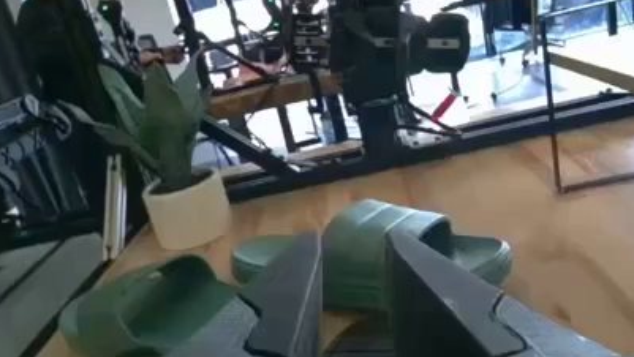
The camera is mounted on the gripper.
Between the point at <280, 188> and the point at <296, 264>, the one that comes first in depth is the point at <296, 264>.
Of the two, the point at <70, 112> and the point at <631, 269>, the one nearest the camera is the point at <631, 269>.
In the depth comparison of the point at <120, 354> and the point at <601, 130>, the closer one is the point at <120, 354>.
The 3D distance between the point at <576, 149> and the point at <70, 112> comes to sixty-six centimetres.
The estimated distance from the point at <601, 130> to the point at <280, 188> is forty-three centimetres.
